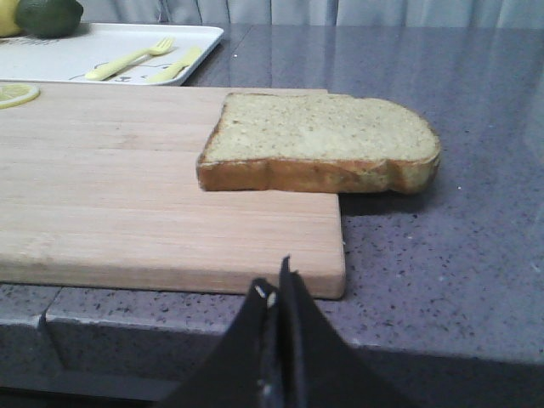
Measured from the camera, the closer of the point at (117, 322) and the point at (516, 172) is the point at (117, 322).
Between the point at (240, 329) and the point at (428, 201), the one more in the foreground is the point at (240, 329).
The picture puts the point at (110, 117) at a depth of 32.6 centimetres.
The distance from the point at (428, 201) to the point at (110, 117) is 23.9 centimetres.
